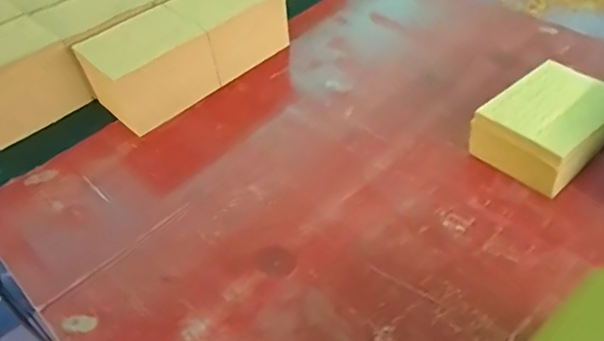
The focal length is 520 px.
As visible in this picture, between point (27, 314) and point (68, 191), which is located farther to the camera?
point (27, 314)

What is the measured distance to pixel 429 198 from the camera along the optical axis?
0.654m

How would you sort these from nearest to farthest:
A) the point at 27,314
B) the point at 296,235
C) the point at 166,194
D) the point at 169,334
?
the point at 169,334, the point at 296,235, the point at 166,194, the point at 27,314

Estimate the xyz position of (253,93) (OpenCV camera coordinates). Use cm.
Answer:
(-8.0, -12.5, 83.5)

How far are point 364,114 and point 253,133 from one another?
0.549ft

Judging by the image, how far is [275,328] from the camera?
0.545 metres

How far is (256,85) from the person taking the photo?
0.848 metres

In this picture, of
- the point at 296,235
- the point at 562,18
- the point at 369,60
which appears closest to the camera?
the point at 296,235

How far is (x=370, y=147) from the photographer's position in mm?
721

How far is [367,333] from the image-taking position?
1.759 feet

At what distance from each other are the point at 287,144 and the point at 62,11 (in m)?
0.450

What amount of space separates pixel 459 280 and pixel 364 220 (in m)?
0.125

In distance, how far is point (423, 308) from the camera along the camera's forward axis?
55.3 centimetres

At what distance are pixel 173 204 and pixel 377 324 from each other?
1.023ft

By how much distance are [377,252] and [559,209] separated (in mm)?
228

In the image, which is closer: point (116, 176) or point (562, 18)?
point (116, 176)

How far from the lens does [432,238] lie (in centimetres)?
61.6

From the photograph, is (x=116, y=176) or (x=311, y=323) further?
(x=116, y=176)

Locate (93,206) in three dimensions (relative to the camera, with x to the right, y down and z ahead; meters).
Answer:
(-0.278, 0.048, 0.678)

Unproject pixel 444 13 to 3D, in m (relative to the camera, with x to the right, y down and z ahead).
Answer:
(0.255, -0.281, 0.940)

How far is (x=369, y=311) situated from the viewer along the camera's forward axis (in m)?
0.552

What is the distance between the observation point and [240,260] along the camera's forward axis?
0.608 meters

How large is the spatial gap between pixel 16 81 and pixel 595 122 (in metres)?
0.788
